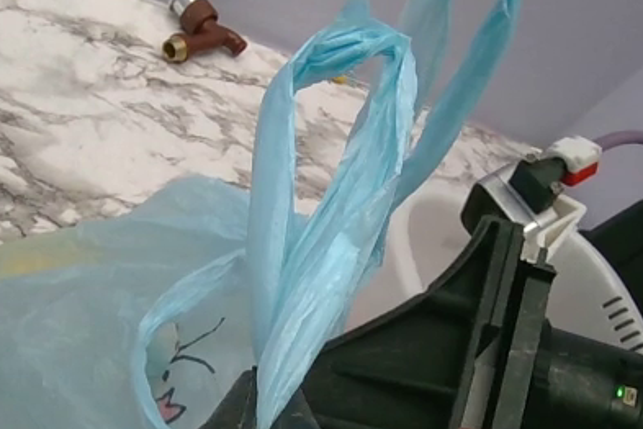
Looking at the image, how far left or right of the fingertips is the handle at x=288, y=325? 5 mm to the right
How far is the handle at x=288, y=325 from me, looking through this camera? 127 mm
